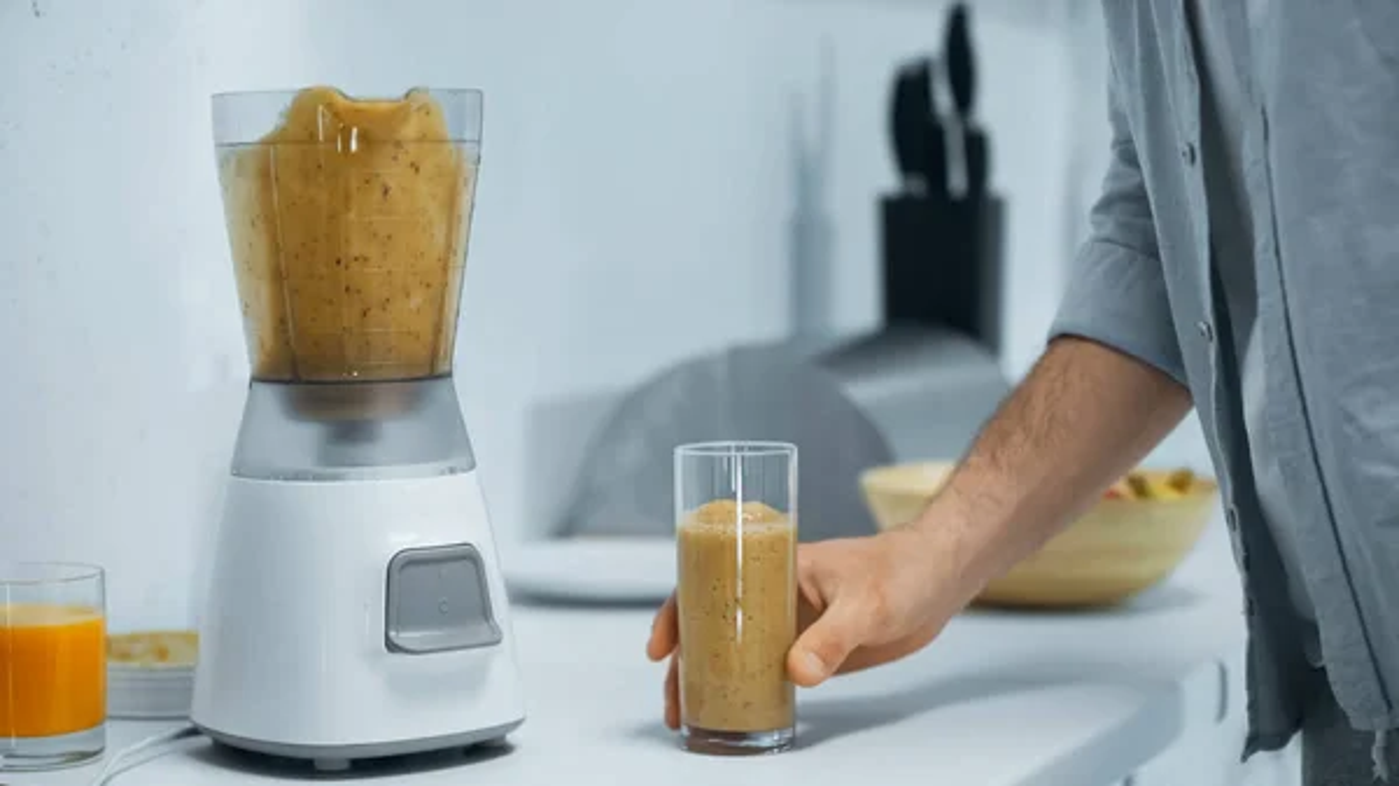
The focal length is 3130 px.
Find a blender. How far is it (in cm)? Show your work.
Position in the image: (350, 441)
Edge pixels: (346, 96), (355, 759)
Apparent size = sqrt((355 - 346)^2 + (759 - 96)^2) = 663 px
Physical size ≈ 33.5 cm
Depth = focal length * physical size / apparent size = 3130 * 33.5 / 663 = 158.2 cm
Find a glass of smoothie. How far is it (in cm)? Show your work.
Position in the image: (737, 595)
Edge pixels: (737, 444), (737, 754)
Apparent size = 754 - 444 = 310 px
Physical size ≈ 16.1 cm
Depth = focal length * physical size / apparent size = 3130 * 16.1 / 310 = 162.6 cm
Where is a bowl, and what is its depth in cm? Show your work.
Position in the image: (1076, 551)
Edge pixels: (875, 518), (1192, 546)
Apparent size = sqrt((1192 - 875)^2 + (546 - 518)^2) = 318 px
Physical size ≈ 20.5 cm
Depth = focal length * physical size / apparent size = 3130 * 20.5 / 318 = 201.8 cm
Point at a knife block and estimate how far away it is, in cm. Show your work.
Position in the image: (945, 264)
Edge pixels: (922, 194), (989, 351)
Apparent size = sqrt((989 - 922)^2 + (351 - 194)^2) = 171 px
Physical size ≈ 14.6 cm
Depth = focal length * physical size / apparent size = 3130 * 14.6 / 171 = 267.2 cm
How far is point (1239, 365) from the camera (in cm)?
173.6
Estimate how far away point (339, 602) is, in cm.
156.0
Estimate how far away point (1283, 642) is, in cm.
176.9
